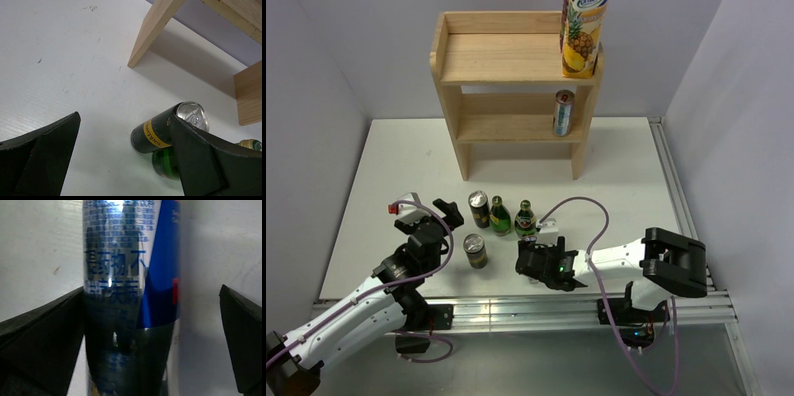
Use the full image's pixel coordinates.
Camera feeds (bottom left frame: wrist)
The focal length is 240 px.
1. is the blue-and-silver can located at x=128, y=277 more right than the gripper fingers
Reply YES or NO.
NO.
